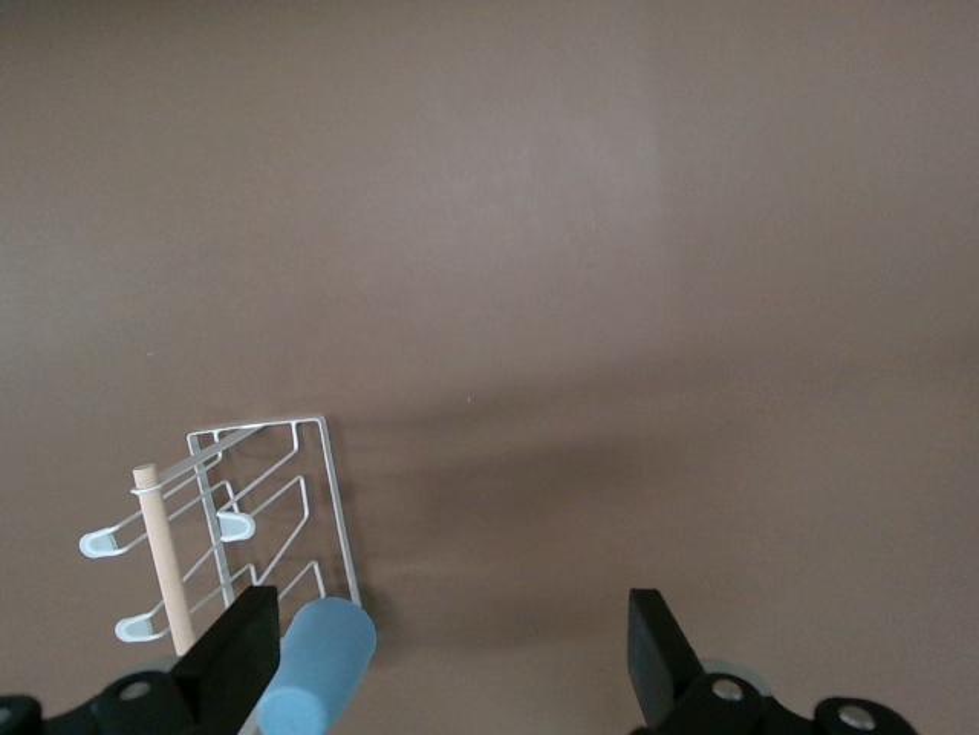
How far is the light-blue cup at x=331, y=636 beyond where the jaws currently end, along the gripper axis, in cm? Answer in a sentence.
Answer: The axial distance from the jaws to the light-blue cup at x=331, y=636 is 26.5 centimetres.
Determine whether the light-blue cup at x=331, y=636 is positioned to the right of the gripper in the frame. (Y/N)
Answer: N
